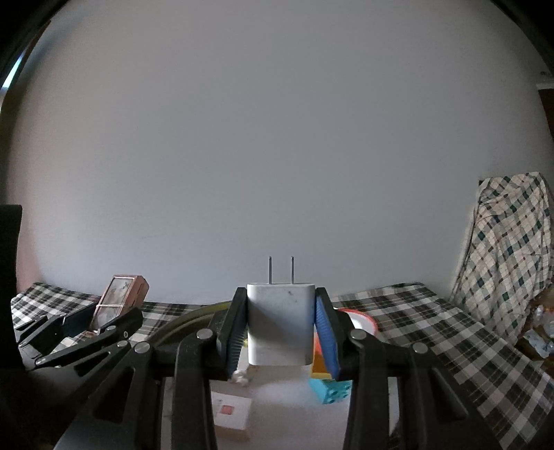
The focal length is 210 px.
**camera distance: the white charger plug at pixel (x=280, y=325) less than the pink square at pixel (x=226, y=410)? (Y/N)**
Y.

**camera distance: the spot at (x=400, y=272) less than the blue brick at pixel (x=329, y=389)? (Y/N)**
N.

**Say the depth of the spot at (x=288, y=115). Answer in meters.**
0.332

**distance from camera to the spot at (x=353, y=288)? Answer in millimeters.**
429

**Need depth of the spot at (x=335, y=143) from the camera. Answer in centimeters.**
35.3

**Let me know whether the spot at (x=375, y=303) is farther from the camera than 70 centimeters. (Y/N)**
N.

